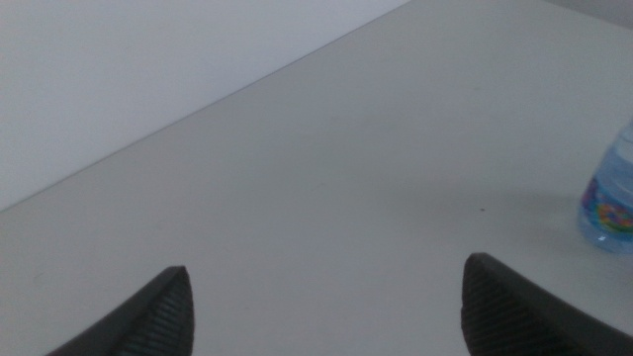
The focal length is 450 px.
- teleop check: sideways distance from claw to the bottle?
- right 21.3 centimeters
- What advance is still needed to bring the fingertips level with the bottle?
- 20.1 centimeters
